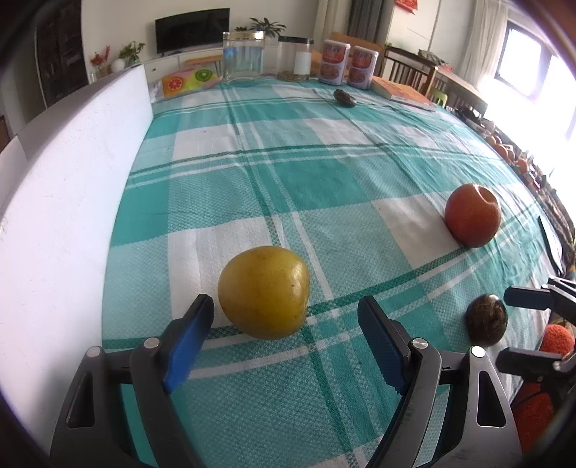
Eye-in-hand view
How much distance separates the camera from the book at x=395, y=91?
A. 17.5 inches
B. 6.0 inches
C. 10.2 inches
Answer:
A
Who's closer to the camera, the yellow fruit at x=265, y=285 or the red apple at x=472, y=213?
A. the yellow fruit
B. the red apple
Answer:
A
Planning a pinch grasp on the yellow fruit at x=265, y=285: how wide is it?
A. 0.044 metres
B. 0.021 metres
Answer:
A
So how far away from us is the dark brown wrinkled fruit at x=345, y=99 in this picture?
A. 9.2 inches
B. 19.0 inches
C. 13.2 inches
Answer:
C
